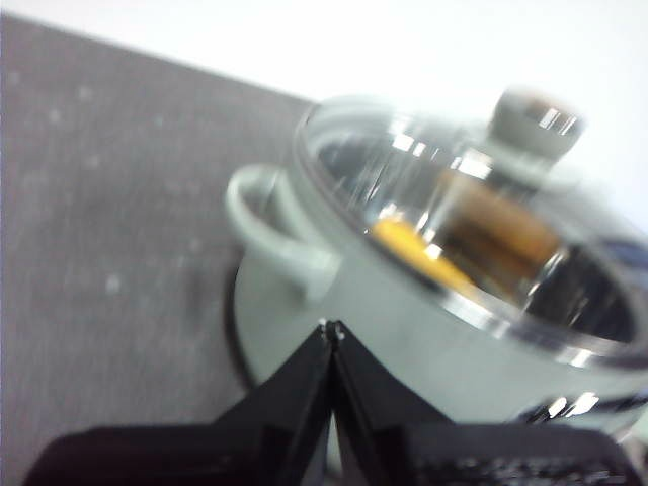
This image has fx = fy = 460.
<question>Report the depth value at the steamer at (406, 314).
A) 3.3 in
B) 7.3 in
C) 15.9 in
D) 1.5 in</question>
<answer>B) 7.3 in</answer>
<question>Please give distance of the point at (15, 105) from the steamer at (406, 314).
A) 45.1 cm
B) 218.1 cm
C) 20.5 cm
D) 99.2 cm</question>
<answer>A) 45.1 cm</answer>
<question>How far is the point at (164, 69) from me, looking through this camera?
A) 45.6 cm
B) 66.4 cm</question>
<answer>B) 66.4 cm</answer>
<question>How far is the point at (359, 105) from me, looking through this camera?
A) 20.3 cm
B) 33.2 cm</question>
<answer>B) 33.2 cm</answer>
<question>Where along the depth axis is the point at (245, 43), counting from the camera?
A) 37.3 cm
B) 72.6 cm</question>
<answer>B) 72.6 cm</answer>
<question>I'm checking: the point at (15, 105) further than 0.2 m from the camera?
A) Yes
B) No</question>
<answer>A) Yes</answer>
